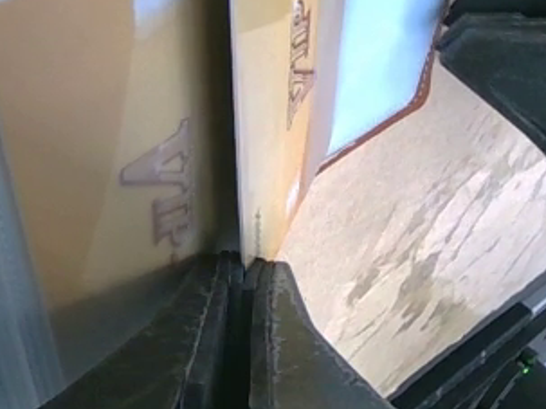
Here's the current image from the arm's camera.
> Who is nearer to the camera, the spot at column 363, row 334 or the spot at column 496, row 271?
the spot at column 363, row 334
> does the spot at column 107, row 148 sit further than 0.06 m away from the lens
yes
> At what distance from the camera does the spot at column 500, row 368 appear?
0.474 m
> Could you tell me how far apart the spot at column 254, row 217 and the spot at column 109, row 397 really are?
0.060 m
> Find the depth of the spot at column 139, row 190.
0.117 m
> Relative to the camera, is the spot at column 109, row 397 farther off than the spot at column 254, row 217?
no
> Between the spot at column 363, row 334 and the spot at column 496, row 271, how far is it?
0.122 m
> Give the 3D distance separating the spot at column 107, row 148 and the spot at column 500, row 368.
0.414 m
